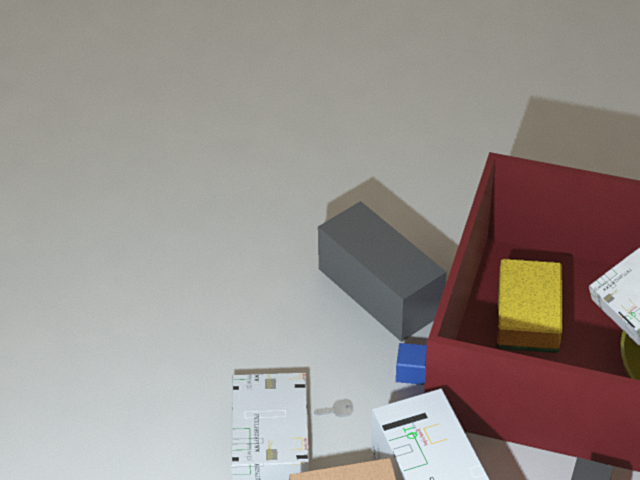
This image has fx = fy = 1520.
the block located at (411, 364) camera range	1.5 m
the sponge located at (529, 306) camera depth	1.5 m
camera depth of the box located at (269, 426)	1.4 m
